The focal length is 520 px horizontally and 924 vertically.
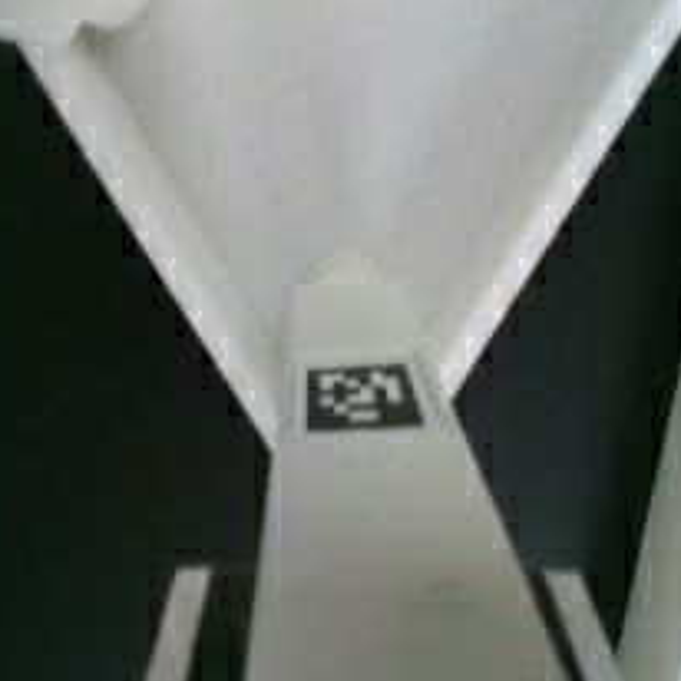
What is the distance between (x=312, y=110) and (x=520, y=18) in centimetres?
6.7

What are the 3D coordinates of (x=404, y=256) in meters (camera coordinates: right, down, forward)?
(0.022, -0.016, 0.175)

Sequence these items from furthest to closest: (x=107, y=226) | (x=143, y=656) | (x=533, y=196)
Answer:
(x=143, y=656)
(x=107, y=226)
(x=533, y=196)

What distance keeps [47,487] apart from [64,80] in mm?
89

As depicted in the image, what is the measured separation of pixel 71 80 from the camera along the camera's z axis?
0.144m

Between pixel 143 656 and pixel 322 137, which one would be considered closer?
pixel 322 137

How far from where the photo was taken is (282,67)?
167mm

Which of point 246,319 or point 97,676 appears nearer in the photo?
point 246,319

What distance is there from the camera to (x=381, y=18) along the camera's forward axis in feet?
0.539

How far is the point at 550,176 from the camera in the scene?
5.95 inches

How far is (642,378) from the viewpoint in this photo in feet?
0.591

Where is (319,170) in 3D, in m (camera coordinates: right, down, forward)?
(-0.007, -0.032, 0.171)

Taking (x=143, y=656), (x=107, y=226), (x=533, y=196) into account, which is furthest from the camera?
(x=143, y=656)

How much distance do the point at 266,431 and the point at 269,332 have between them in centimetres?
2.9

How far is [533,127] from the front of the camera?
0.168 meters

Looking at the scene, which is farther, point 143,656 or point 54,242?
point 143,656

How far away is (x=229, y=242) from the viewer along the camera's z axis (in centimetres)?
17.5

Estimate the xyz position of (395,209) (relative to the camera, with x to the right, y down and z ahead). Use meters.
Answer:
(0.018, -0.024, 0.173)

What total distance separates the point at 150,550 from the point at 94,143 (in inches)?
3.44

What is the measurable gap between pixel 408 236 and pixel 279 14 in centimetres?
5.8

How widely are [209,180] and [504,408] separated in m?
0.110

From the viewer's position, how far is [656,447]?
0.183m

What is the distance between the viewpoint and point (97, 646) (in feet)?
0.650
